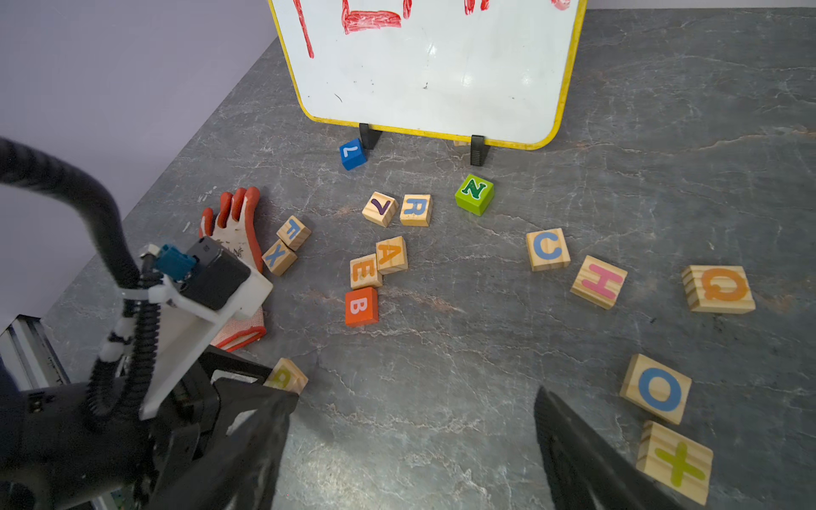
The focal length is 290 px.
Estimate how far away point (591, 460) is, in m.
0.07
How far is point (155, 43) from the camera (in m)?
0.47
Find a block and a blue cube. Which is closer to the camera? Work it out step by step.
Block: pixel (718, 291), depth ≈ 20.1 cm
Blue cube: pixel (352, 156), depth ≈ 36.3 cm
Comparison: 20.1 < 36.3
Closer: block
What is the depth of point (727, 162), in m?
0.25
